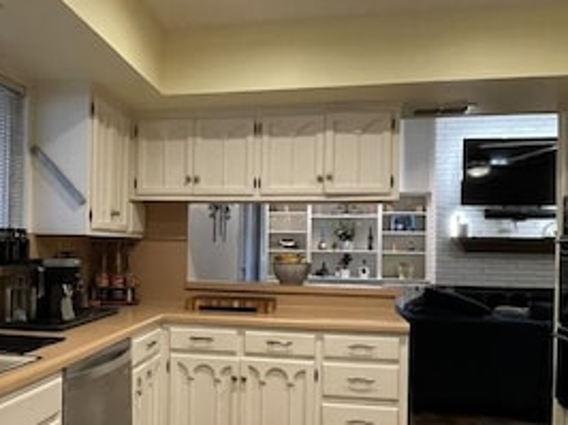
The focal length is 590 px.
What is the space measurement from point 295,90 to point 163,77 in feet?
2.32

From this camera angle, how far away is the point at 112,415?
223 cm

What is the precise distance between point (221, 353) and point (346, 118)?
146 centimetres

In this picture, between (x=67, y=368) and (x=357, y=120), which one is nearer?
(x=67, y=368)

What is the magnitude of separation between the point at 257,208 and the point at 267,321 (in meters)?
1.02

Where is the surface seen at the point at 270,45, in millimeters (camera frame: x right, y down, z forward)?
(-94, -846, 3135)

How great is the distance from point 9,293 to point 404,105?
2.29 m

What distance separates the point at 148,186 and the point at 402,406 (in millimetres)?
1864

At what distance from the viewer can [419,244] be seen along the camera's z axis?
6.63 metres

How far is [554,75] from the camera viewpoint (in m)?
3.00

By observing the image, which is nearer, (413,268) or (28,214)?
(28,214)

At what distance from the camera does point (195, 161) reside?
346cm

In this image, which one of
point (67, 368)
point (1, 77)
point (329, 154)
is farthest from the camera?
point (329, 154)

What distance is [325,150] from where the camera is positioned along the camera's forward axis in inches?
132

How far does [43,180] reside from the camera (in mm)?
2887

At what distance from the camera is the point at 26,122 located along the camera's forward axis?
2.90m

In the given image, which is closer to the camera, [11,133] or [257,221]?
[11,133]

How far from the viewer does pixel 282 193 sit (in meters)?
3.35

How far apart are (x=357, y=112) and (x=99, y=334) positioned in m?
1.88

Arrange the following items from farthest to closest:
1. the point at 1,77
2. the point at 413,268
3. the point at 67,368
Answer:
the point at 413,268 → the point at 1,77 → the point at 67,368

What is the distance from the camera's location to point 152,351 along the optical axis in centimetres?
281

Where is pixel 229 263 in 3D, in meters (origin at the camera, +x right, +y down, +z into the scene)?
(-0.36, 0.33, 3.66)

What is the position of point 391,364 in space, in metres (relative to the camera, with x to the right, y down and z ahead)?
(0.51, 0.76, 2.94)
